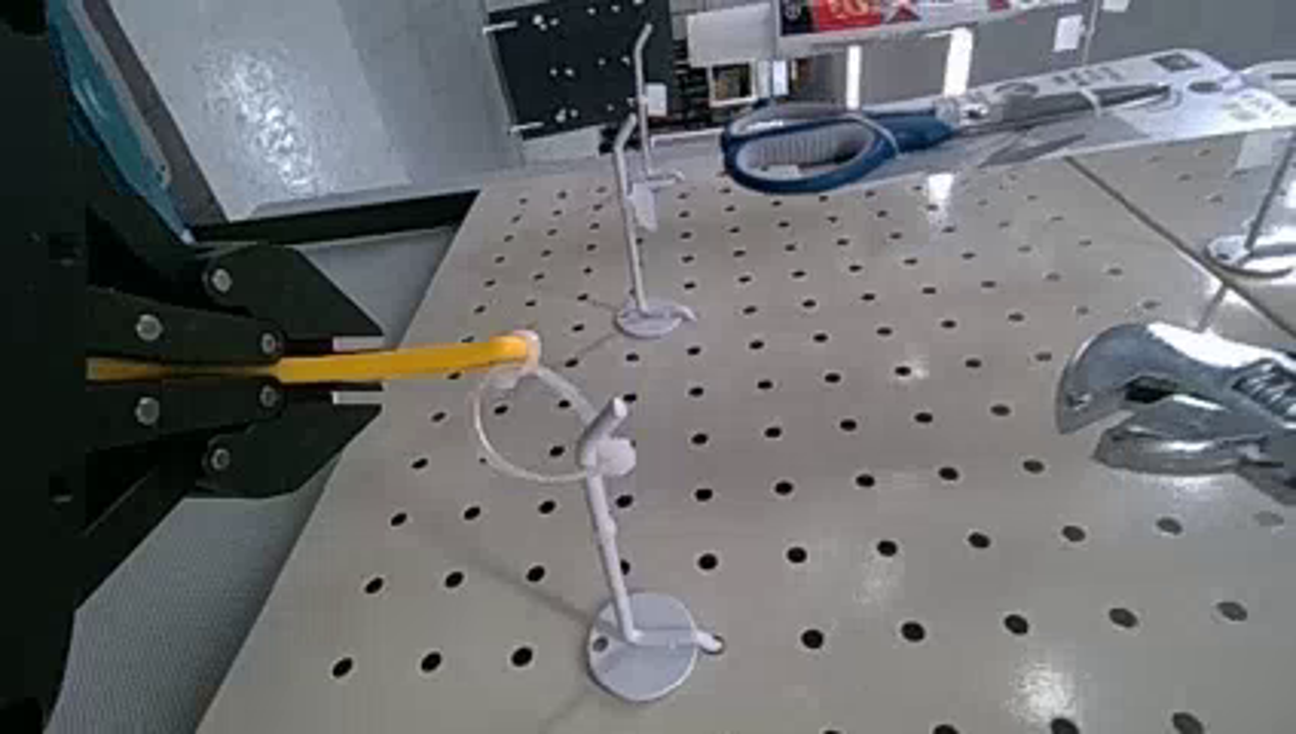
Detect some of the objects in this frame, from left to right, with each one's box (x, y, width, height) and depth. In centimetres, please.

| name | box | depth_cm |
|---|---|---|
| white perforated pegboard | [205, 162, 1091, 572] | 23.8 |
| blue handled scissors | [721, 86, 450, 110] | 26.0 |
| silver adjustable wrench | [1055, 324, 241, 181] | 12.2 |

